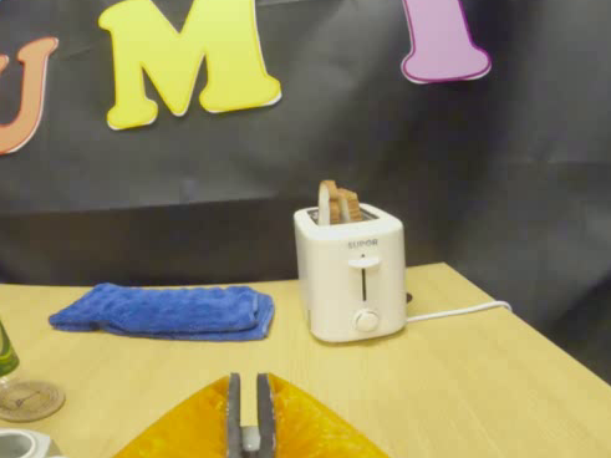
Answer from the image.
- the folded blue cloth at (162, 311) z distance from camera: 56.7 centimetres
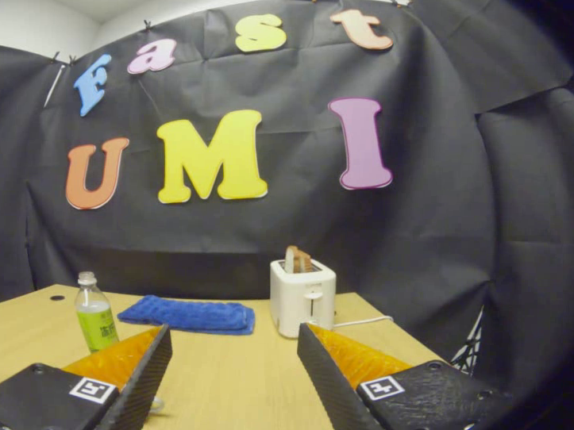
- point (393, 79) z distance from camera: 67.8 centimetres
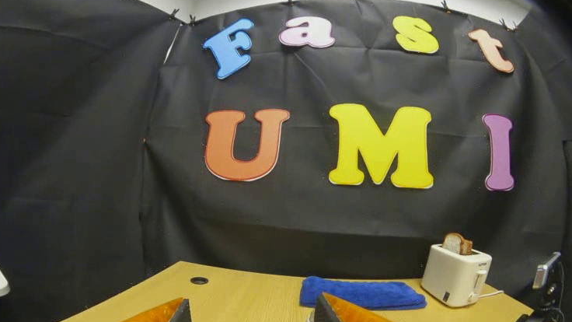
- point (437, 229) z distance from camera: 63.8 centimetres
